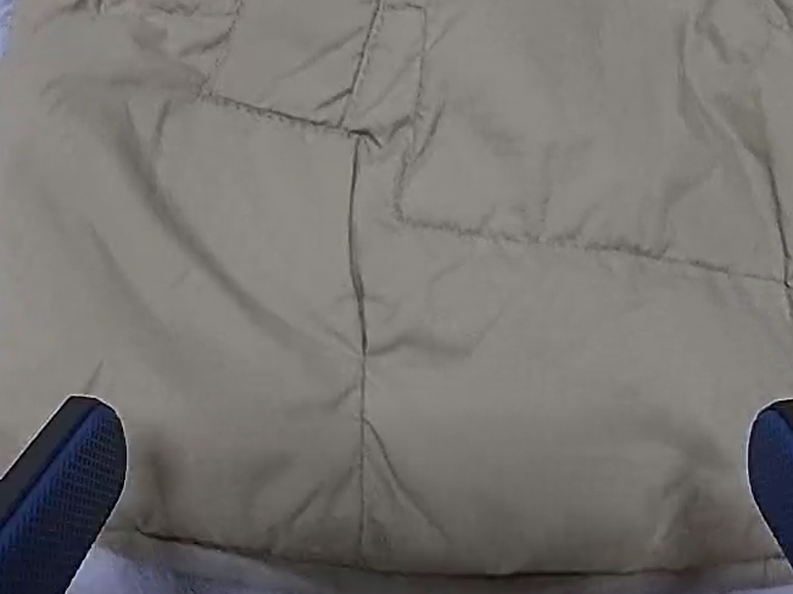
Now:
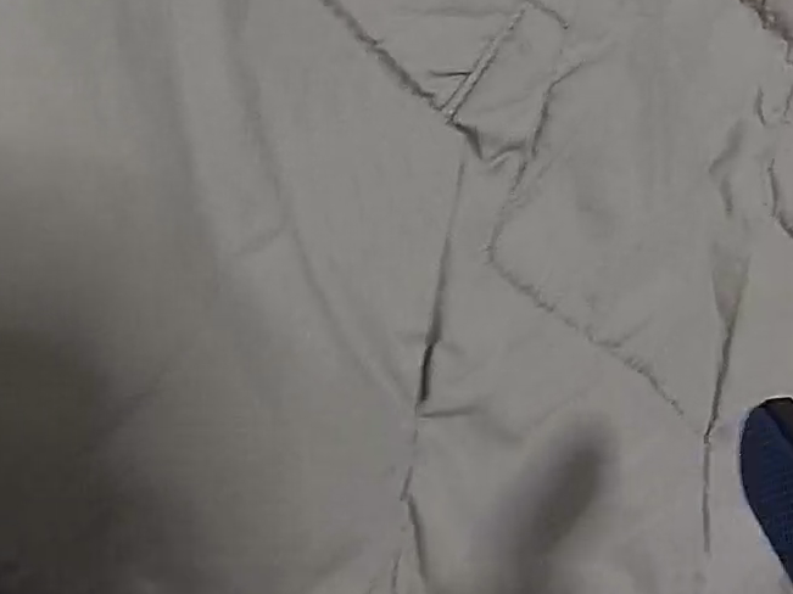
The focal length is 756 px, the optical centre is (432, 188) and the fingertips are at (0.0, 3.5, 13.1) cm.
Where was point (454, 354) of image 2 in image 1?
[378, 302]
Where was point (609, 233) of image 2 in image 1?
[517, 147]
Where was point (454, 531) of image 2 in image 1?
[410, 438]
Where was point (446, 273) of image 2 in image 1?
[354, 246]
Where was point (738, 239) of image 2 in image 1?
[740, 76]
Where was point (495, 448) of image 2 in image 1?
[444, 362]
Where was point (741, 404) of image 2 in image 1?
out of view
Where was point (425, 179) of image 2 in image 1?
[327, 185]
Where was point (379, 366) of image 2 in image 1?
[321, 331]
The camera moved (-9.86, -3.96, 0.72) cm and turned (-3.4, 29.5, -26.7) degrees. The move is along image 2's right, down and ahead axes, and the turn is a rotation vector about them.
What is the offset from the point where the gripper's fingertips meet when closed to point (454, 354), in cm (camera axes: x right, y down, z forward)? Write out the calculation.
Match in image 1: (378, 302)
Lens distortion: small
Without the rotation = (378, 302) rotated by (3.4, -29.5, 26.7) degrees = (-101, 129)
Disparity in x = -101 - 454 = -555 px
Pixels from centre = -101 - 432 = -533 px
Depth = (focal length * move right - pixels from centre * move ahead) / disparity = (756 * (-9.86) - (-533) * 0.72) / (-555) = (-7454.16 - (-383.76)) / (-555) = -7070.4 / (-555) = 12.7 cm
Right of the camera = (x - centre x) * depth / focal length = (454 - 432) * 12.7 / 756 = 0.4 cm
Down from the camera = (y - centre y) * depth / focal length = (354 - 188) * 12.7 / 756 = 2.8 cm
From the fingertips = (right, down, depth) - fingertips = (0.4, 2.8, 12.7) - (0.0, 3.5, 13.1) = (0.4, -0.7, -0.4) cm
Between the fingers? yes
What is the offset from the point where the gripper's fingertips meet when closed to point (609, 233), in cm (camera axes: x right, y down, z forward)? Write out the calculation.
Match in image 1: (517, 147)
Lens distortion: small
Without the rotation = (517, 147) rotated by (3.4, -29.5, 26.7) degrees = (147, 48)
Disparity in x = 147 - 609 = -462 px
Pixels from centre = 147 - 432 = -285 px
Depth = (focal length * move right - pixels from centre * move ahead) / disparity = (756 * (-9.86) - (-285) * 0.72) / (-462) = (-7454.16 - (-205.2)) / (-462) = -7248.96 / (-462) = 15.7 cm
Right of the camera = (x - centre x) * depth / focal length = (609 - 432) * 15.7 / 756 = 3.7 cm
Down from the camera = (y - centre y) * depth / focal length = (233 - 188) * 15.7 / 756 = 0.9 cm
From the fingertips = (right, down, depth) - fingertips = (3.7, 0.9, 15.7) - (0.0, 3.5, 13.1) = (3.7, -2.6, 2.6) cm
Between the fingers? no
